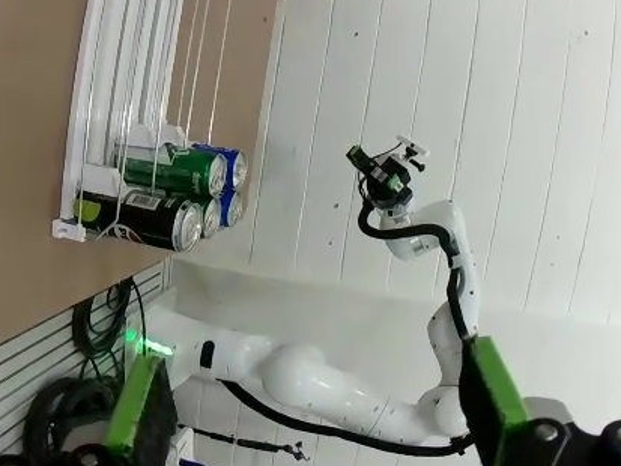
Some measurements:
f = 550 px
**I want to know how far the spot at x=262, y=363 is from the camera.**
The spot at x=262, y=363 sits about 42.2 inches away.

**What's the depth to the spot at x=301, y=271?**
The spot at x=301, y=271 sits about 88.2 inches away.

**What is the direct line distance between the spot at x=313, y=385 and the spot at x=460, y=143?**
It's about 53.4 inches.

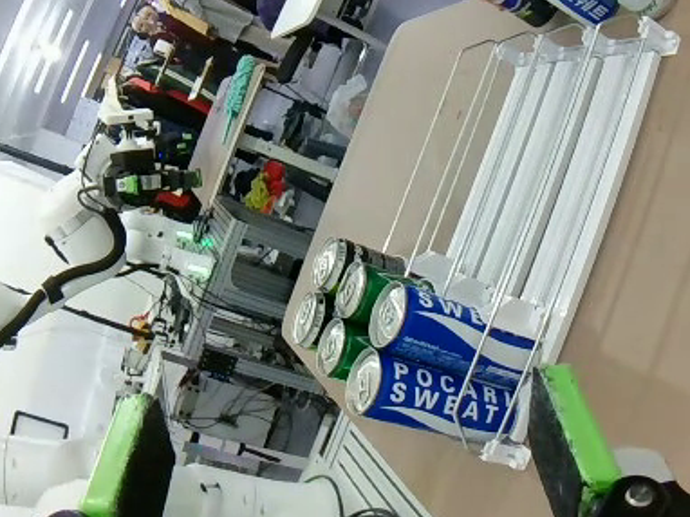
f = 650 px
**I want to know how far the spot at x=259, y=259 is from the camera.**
The spot at x=259, y=259 sits about 110.7 inches away.

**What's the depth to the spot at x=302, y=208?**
The spot at x=302, y=208 sits about 147.6 inches away.

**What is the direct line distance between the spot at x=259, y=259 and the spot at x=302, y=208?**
It's about 38.9 inches.

